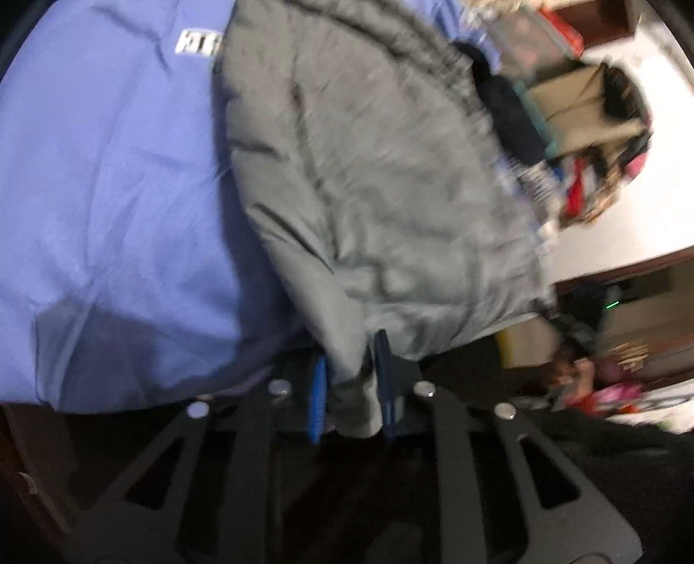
depth to the grey puffy coat @ x=368, y=173: 17.9 cm.
